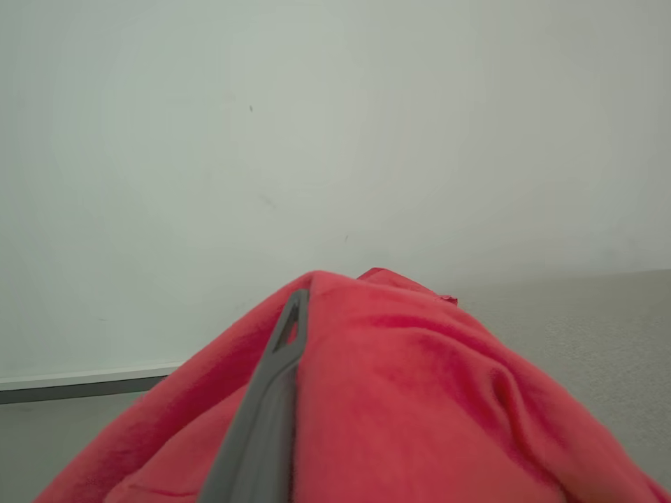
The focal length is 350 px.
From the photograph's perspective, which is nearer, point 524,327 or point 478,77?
point 524,327

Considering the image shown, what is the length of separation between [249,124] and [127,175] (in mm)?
227

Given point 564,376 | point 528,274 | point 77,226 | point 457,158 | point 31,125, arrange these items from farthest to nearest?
point 528,274 → point 457,158 → point 77,226 → point 31,125 → point 564,376

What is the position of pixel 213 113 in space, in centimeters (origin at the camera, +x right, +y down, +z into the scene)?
(-20.4, -23.0, 57.6)

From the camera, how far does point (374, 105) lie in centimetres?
62.8

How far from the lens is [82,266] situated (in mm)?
615

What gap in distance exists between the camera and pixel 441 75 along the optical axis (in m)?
0.631

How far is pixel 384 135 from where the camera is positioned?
651 mm

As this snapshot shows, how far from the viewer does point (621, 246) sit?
867 millimetres

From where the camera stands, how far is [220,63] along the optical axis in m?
0.554

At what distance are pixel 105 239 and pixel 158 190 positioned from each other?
13.9 cm

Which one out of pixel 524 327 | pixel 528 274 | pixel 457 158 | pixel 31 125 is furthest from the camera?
pixel 528 274

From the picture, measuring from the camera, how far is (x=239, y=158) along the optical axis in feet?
2.004

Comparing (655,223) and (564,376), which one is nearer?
(564,376)

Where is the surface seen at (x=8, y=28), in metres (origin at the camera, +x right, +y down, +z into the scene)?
(-0.477, -0.329, 0.473)

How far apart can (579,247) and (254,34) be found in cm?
84.1

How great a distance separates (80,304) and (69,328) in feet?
0.212

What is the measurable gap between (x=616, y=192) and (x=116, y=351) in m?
1.173

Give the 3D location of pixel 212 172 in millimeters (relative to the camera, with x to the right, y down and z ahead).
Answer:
(-219, -140, 609)

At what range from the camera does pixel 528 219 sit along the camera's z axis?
30.67 inches

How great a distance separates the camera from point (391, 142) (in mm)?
657

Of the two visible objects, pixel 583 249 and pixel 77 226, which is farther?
pixel 583 249

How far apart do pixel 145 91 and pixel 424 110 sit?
476 millimetres
